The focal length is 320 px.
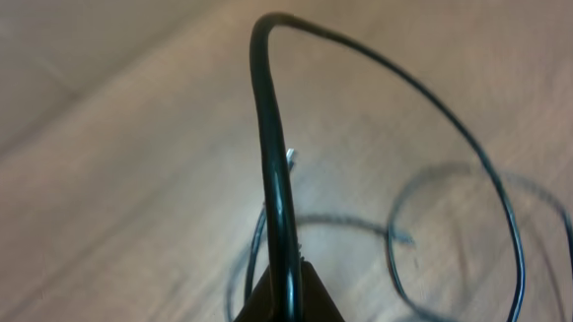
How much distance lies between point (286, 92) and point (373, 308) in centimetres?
25.3

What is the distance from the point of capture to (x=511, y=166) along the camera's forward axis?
33.7 centimetres

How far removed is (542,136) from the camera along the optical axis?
0.347 meters

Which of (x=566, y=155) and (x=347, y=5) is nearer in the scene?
(x=566, y=155)

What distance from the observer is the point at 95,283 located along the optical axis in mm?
323

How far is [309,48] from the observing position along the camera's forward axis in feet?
1.332

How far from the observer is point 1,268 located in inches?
13.14

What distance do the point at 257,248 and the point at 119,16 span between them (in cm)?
30.1

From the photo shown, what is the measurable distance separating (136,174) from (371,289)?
0.909 feet

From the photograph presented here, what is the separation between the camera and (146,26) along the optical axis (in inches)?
15.53

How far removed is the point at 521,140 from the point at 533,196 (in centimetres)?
6.4

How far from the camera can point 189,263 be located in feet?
1.062

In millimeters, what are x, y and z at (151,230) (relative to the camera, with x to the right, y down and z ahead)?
(-141, 73, 337)

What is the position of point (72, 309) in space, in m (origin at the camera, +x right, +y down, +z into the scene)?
(-0.209, 0.146, 0.315)

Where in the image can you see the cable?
(272, 161)

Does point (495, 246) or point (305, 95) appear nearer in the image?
point (495, 246)

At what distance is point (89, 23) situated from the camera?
1.139ft

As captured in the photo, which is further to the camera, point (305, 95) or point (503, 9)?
point (503, 9)
